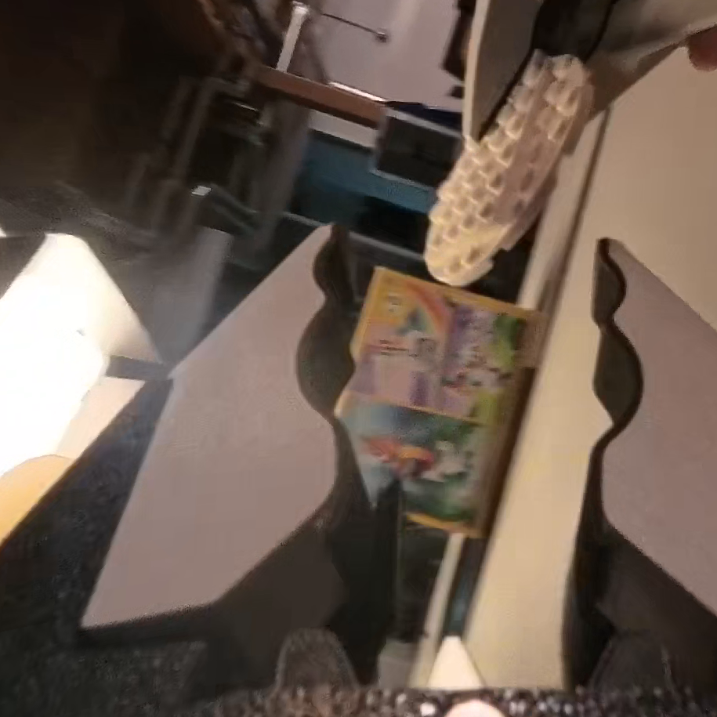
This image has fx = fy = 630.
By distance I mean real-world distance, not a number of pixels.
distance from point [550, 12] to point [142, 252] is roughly 5142 mm
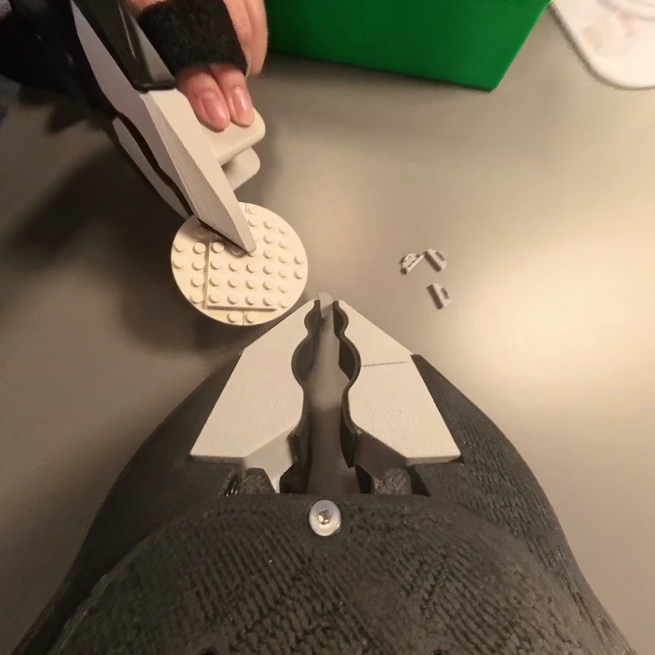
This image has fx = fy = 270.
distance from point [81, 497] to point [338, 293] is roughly 163 mm
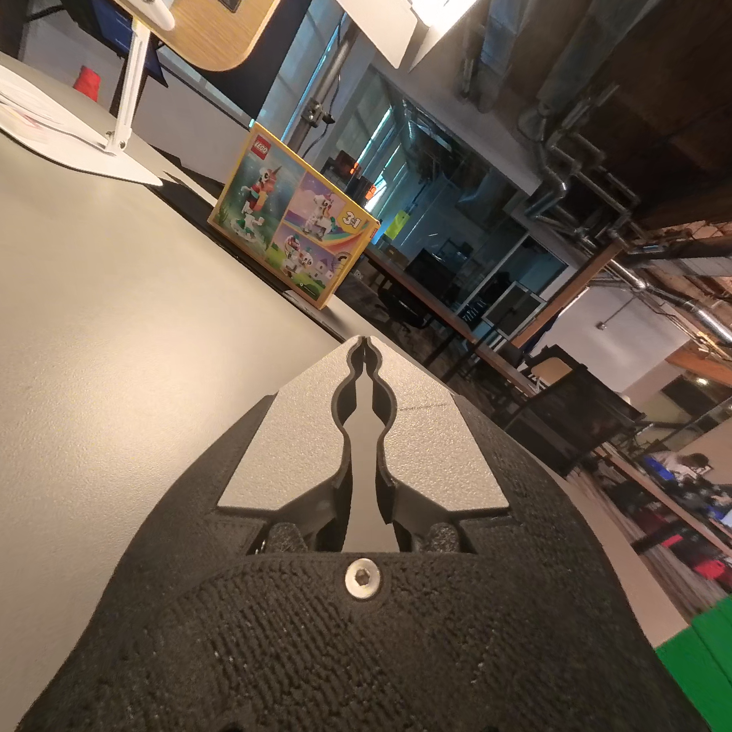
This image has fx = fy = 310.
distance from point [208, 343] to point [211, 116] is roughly 4204 mm
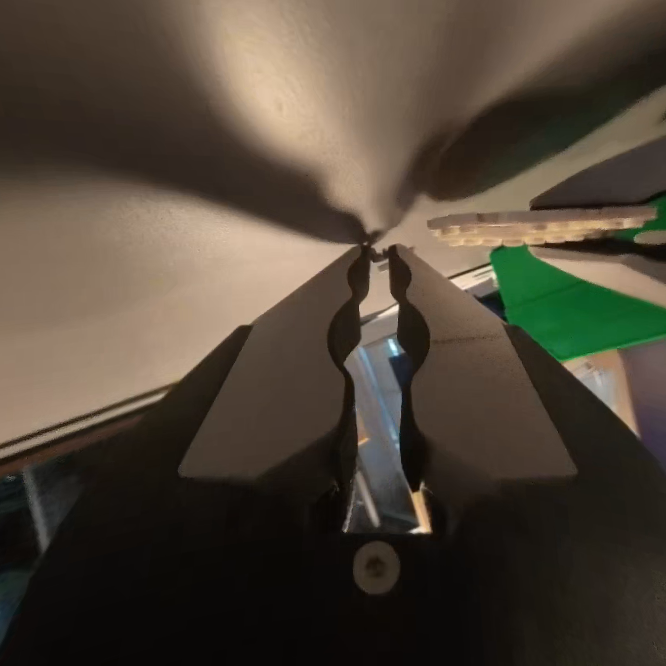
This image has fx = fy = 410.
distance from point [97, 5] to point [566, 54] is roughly 75 mm
